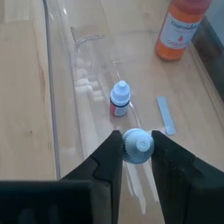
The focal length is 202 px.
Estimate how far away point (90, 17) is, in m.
0.25
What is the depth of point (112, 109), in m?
0.19
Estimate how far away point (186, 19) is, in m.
0.18
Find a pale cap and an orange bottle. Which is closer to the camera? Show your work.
Pale cap: at (137, 145), depth: about 9.4 cm
Orange bottle: at (183, 28), depth: about 19.0 cm
Compare the depths: 9.4 < 19.0
Closer: pale cap
